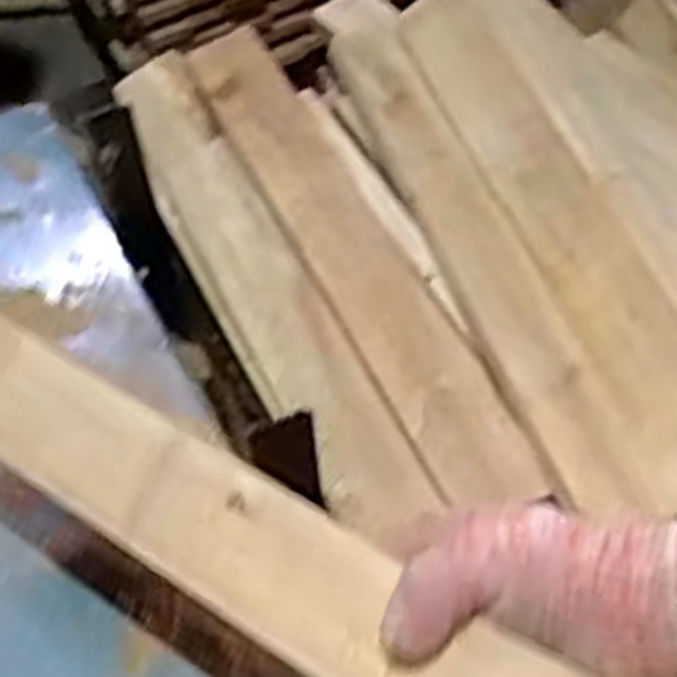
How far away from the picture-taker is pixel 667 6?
1160 mm

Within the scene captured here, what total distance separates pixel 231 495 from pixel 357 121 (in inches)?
17.05

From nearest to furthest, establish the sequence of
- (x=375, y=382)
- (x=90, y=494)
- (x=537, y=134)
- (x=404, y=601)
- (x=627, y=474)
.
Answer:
(x=404, y=601) < (x=90, y=494) < (x=627, y=474) < (x=375, y=382) < (x=537, y=134)

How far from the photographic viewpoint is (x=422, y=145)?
0.835m

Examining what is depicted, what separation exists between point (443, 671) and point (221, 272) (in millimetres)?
395

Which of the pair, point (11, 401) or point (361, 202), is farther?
point (361, 202)

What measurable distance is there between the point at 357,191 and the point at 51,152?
0.853 ft

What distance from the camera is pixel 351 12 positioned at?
0.939m

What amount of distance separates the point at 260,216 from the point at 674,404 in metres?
0.320

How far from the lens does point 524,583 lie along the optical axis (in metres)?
0.460

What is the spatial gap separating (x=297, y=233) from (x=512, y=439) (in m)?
0.220

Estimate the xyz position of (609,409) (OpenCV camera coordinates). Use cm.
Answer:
(16.3, 4.2, 67.0)

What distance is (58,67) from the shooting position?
2325mm

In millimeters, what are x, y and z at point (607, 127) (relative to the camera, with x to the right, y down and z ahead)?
(220, -172, 894)

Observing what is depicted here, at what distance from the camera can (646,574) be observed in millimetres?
454

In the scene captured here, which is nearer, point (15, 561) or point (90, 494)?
point (90, 494)

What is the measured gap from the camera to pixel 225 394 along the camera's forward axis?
99.4cm

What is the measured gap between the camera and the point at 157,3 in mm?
1645

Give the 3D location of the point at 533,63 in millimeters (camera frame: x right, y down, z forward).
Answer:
(158, -224, 890)

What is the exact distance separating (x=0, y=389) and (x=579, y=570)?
31.3 centimetres

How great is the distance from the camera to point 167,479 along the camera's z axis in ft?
1.775

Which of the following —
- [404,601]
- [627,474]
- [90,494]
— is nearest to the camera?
[404,601]

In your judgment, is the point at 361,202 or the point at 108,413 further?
the point at 361,202
